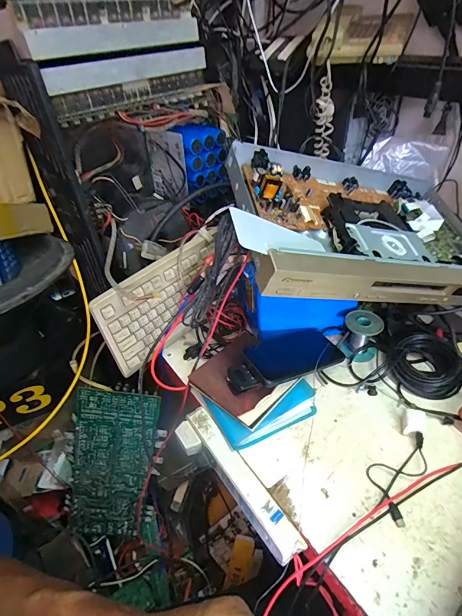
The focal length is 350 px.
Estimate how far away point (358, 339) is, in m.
0.574
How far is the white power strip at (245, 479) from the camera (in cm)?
47.2
